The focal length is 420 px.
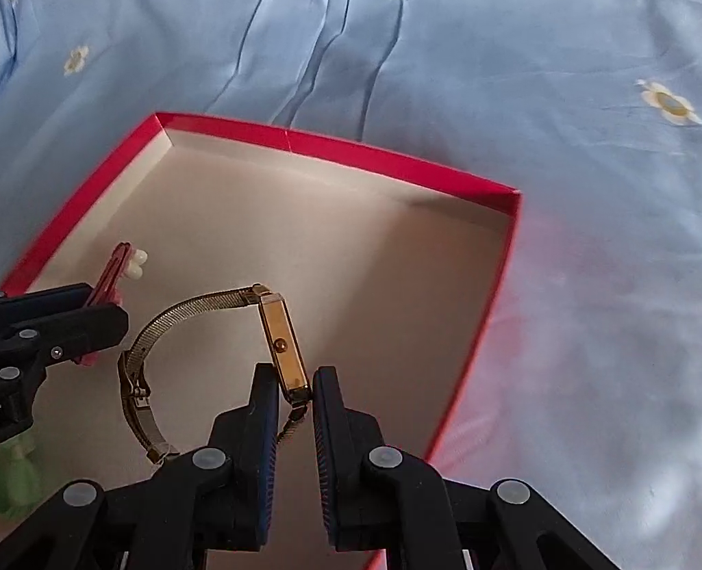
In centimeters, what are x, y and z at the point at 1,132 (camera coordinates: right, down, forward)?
(-41.4, -18.4, 35.3)

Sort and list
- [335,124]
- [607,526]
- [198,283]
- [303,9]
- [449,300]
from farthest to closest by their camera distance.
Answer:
[303,9] > [335,124] > [198,283] > [449,300] > [607,526]

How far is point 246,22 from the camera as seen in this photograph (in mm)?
309

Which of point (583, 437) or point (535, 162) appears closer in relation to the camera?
point (583, 437)

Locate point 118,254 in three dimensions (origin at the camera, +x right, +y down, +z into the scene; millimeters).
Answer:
(-102, -13, 165)

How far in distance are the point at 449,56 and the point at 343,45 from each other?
84 millimetres

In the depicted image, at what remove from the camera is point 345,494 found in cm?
7.1

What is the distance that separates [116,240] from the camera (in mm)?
205

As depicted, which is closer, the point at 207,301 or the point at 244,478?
the point at 244,478

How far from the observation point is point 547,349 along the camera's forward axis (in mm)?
151

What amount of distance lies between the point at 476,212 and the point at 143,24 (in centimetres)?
39.9

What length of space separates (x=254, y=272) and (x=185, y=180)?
0.08 meters

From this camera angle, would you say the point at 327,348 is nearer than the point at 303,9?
Yes

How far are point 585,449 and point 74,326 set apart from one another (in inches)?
7.62

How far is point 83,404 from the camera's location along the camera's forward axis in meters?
0.16

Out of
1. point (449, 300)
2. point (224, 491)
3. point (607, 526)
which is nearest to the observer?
point (224, 491)

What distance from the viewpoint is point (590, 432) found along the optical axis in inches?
5.12

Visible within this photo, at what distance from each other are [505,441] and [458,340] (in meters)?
0.04

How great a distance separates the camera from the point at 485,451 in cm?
13.6

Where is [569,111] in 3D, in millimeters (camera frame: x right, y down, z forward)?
(127, -95, 201)

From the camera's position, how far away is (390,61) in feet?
0.81

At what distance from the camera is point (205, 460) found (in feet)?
0.24

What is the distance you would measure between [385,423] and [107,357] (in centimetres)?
12.7
